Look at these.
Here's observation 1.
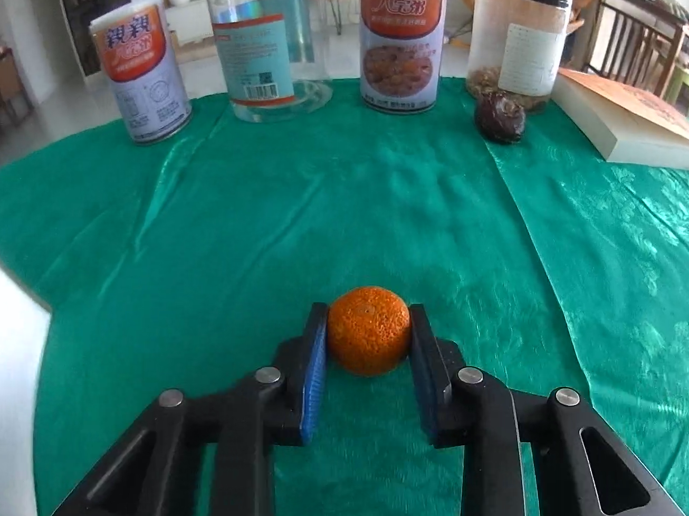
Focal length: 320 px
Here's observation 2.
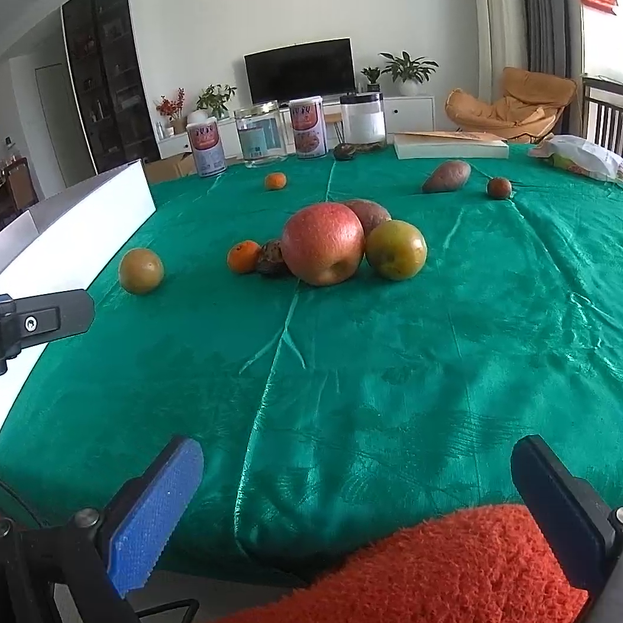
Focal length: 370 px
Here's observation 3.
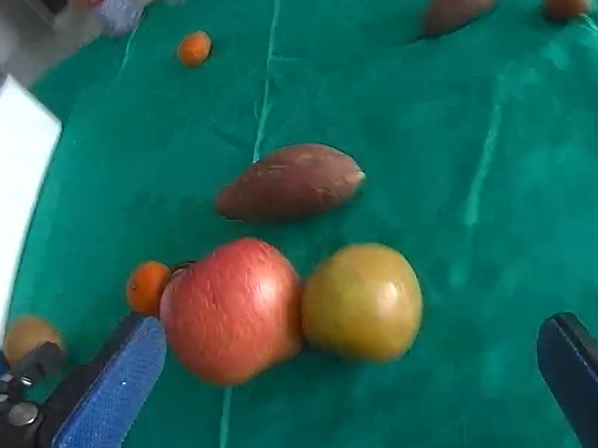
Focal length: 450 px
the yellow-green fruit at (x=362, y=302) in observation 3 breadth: 50 mm
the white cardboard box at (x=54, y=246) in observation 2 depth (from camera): 296 mm
